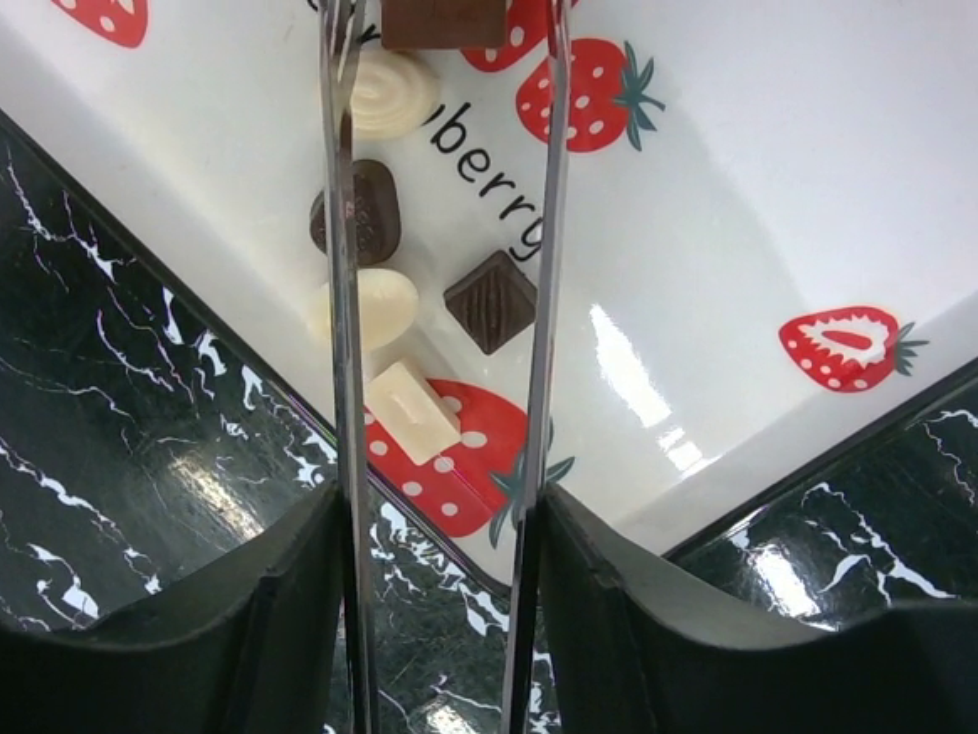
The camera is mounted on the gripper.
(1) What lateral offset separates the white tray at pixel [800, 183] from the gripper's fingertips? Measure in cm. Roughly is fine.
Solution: right by 11
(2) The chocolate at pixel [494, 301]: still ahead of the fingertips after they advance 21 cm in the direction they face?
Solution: no
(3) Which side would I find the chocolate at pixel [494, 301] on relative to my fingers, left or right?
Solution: right
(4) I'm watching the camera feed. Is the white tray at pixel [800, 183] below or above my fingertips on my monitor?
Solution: above
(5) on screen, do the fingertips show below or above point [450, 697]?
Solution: above
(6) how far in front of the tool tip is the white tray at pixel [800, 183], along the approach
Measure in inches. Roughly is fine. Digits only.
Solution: 4
